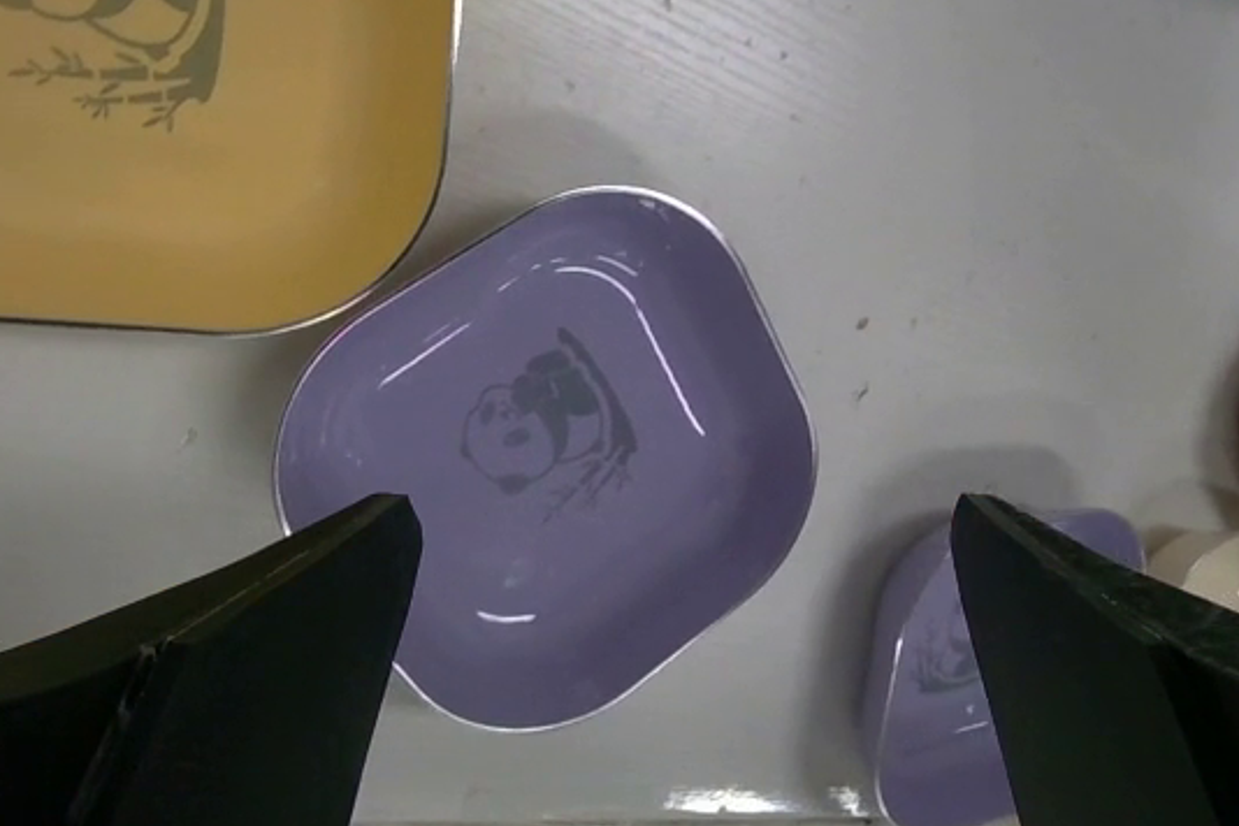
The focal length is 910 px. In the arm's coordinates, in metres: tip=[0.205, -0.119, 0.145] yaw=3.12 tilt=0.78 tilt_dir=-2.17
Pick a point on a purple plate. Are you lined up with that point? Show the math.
Purple plate: at (578, 400)
Going straight down, the gripper lands at: (471, 361)
Offset right in the picture ≈ 0.033 m
Offset up in the picture ≈ -0.016 m
Picture right, in the arm's axes = (cos(yaw), sin(yaw)) = (cos(3.12), sin(3.12)) = (-1.000, 0.022)
Picture up, in the arm's axes = (-sin(yaw), cos(yaw)) = (-0.022, -1.000)
Move = offset right · picture right + offset up · picture up = 0.033 · (-1.000, 0.022) + (-0.016) · (-0.022, -1.000) = (-0.033, 0.017) m
Goal = tip + move = (0.205, -0.119) + (-0.033, 0.017) = (0.172, -0.102) m
Distance to move = √((-0.033)² + 0.017²) = 0.037 m
Lined up (within 0.02 m)? 0.037 ≥ 0.02, so no
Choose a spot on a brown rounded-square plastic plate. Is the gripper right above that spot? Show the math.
Brown rounded-square plastic plate: at (212, 52)
Going straight down, the gripper lands at: (471, 361)
Offset right in the picture ≈ -0.057 m
Offset up in the picture ≈ 0.084 m
Picture right, in the arm's axes = (cos(yaw), sin(yaw)) = (cos(3.12), sin(3.12)) = (-1.000, 0.022)
Picture up, in the arm's axes = (-sin(yaw), cos(yaw)) = (-0.022, -1.000)
Move = offset right · picture right + offset up · picture up = -0.057 · (-1.000, 0.022) + 0.084 · (-0.022, -1.000) = (0.055, -0.085) m
Goal = tip + move = (0.205, -0.119) + (0.055, -0.085) = (0.260, -0.204) m
Distance to move = √(0.055² + (-0.085)²) = 0.101 m
Lined up (within 0.02 m)? 0.101 ≥ 0.02, so no
